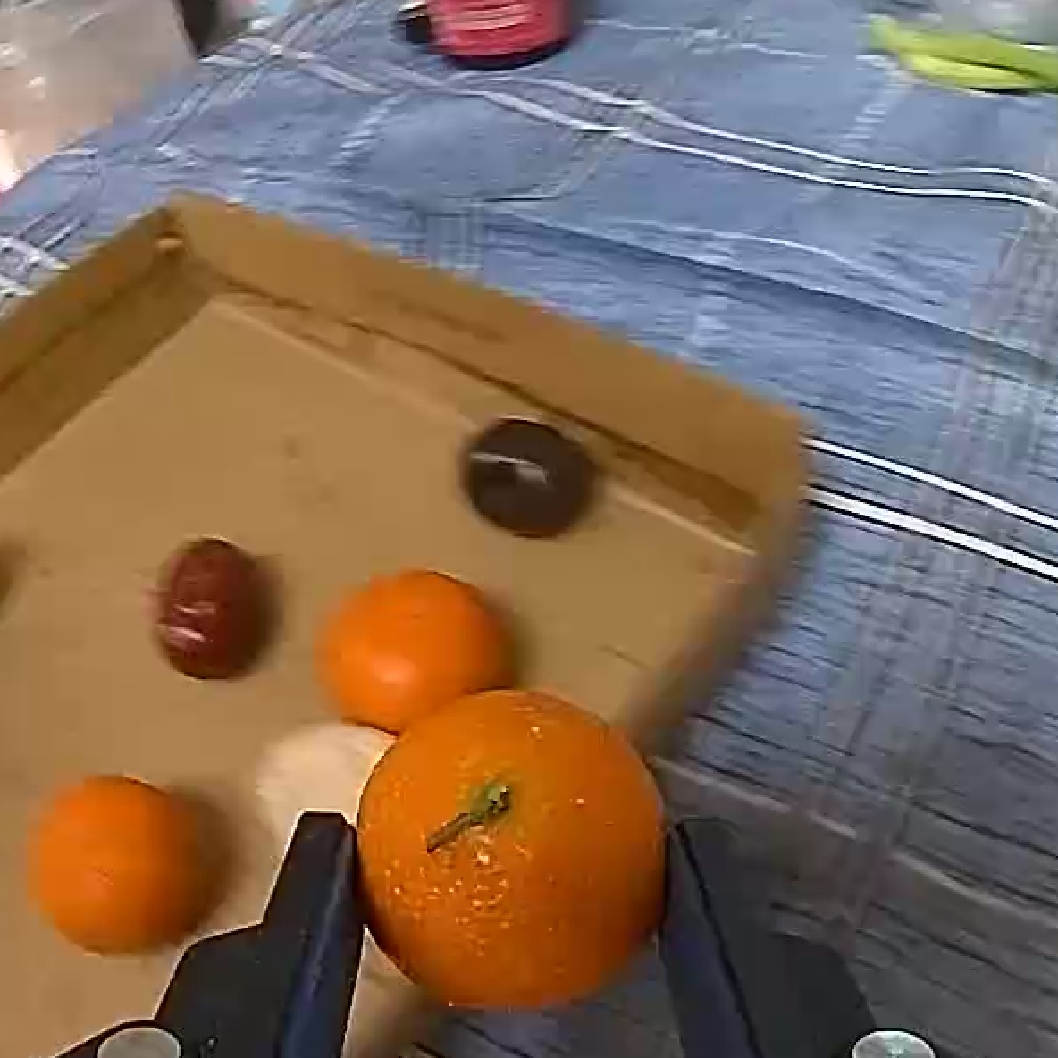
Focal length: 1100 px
### How much is the width of the orange near (508,830)? Answer in a sentence.
The orange near (508,830) has a width of 3.2 cm.

### How far away does the orange near (508,830) sit from the point where this was shot? Answer in a sentence.
The image puts the orange near (508,830) at a depth of 10.6 cm.

